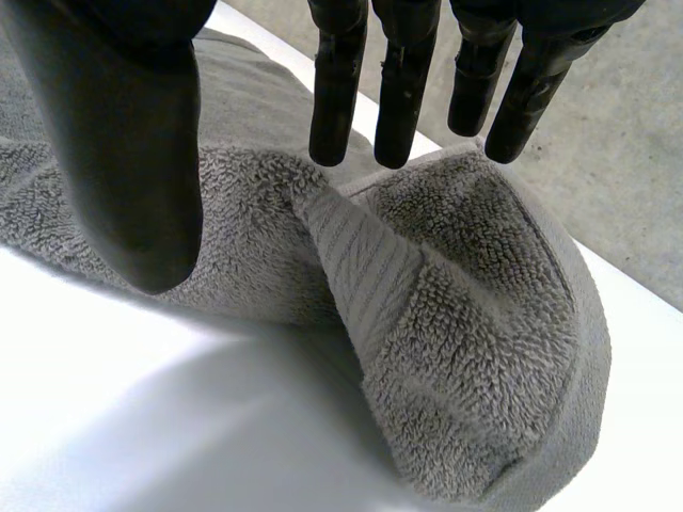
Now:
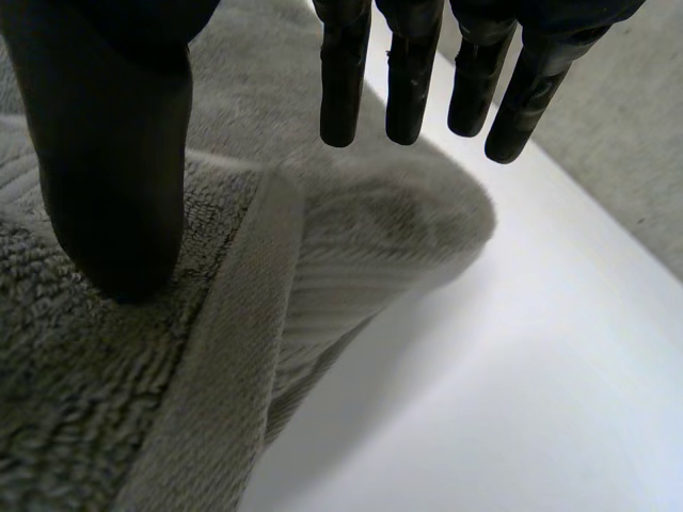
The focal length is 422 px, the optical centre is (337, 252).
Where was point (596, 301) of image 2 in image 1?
[616, 329]
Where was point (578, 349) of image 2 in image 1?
[618, 369]
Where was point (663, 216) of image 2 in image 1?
[643, 253]
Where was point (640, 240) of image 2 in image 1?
[630, 274]
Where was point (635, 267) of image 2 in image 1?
[634, 297]
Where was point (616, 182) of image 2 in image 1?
[600, 231]
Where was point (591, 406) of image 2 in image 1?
[643, 413]
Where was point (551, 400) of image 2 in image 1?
[613, 411]
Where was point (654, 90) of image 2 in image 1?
[614, 159]
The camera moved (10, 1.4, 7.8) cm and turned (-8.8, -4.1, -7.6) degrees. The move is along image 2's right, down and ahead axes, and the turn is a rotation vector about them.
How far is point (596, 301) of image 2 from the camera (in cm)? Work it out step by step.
In image 1: (616, 329)
Lens distortion: small
With the camera's turn undone = (616, 329) rotated by (8.8, 4.1, 7.6) degrees = (645, 305)
Parallax in x = 645 − 596 = 49 px
Pixels from centre = 645 − 337 = 308 px
Depth = (focal length × move right − pixels from centre × move ahead) ÷ parallax = (422 × 10 − 308 × 7.8) ÷ 49 = (4220 − 2402.4) ÷ 49 = 1817.6 ÷ 49 = 37.1 cm
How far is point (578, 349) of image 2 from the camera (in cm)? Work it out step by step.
In image 1: (618, 369)
Lens distortion: small
With the camera's turn undone = (618, 369) rotated by (8.8, 4.1, 7.6) degrees = (638, 344)
Parallax in x = 638 − 578 = 60 px
Pixels from centre = 638 − 337 = 301 px
Depth = (focal length × move right − pixels from centre × move ahead) ÷ parallax = (422 × 10 − 301 × 7.8) ÷ 60 = (4220 − 2347.8) ÷ 60 = 1872.2 ÷ 60 = 31.2 cm
